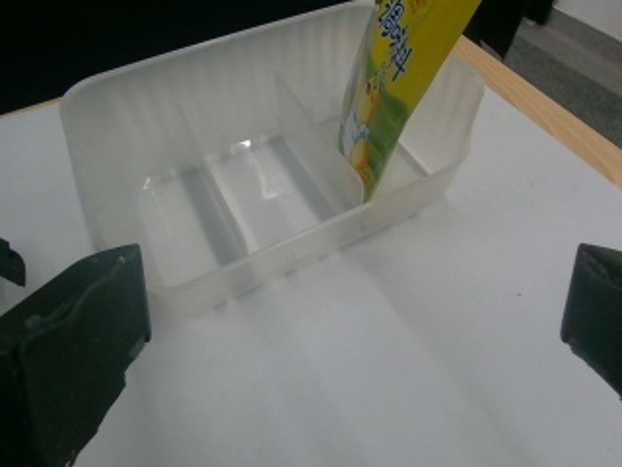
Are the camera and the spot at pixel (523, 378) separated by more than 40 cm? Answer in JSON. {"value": false}
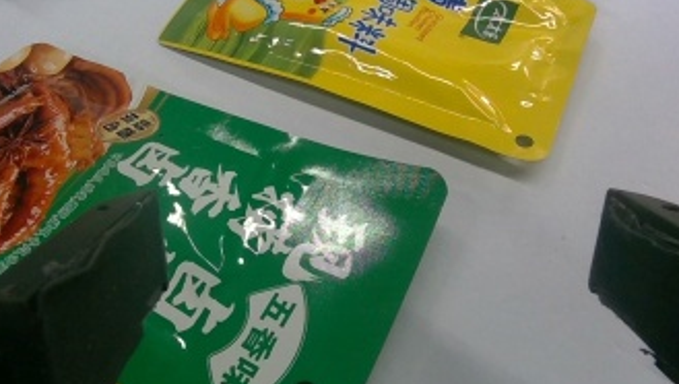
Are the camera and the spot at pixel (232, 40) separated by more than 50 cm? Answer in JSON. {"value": false}
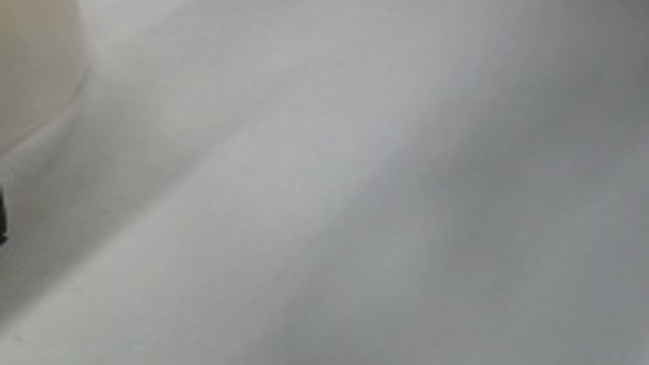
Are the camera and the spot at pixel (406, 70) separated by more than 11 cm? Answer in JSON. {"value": true}
